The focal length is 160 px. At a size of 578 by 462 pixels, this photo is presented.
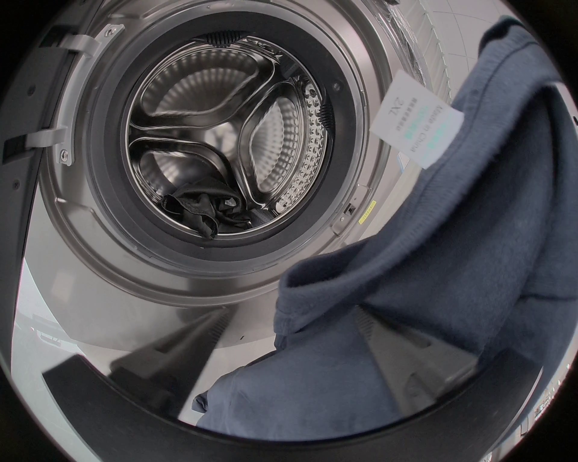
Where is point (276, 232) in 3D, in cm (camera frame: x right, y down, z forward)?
(-2.2, 0.4, 27.7)

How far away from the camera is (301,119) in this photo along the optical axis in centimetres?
41.2

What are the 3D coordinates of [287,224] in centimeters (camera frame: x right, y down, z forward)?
(-0.3, -1.1, 28.1)

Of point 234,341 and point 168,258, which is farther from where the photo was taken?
point 234,341

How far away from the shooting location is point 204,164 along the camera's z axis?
1.161 feet

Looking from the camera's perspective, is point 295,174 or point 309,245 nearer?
point 309,245

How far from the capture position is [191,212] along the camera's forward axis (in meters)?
0.220

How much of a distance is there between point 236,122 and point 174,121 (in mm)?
153

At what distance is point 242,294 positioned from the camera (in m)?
0.244

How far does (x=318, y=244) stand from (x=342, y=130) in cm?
19.1

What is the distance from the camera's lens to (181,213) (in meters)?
0.218

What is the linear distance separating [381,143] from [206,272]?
0.331 m

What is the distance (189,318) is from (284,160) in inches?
19.01

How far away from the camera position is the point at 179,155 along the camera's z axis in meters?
0.318

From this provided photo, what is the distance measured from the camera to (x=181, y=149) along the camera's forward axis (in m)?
0.311

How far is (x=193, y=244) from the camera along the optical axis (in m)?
0.199

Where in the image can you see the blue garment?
(469,253)
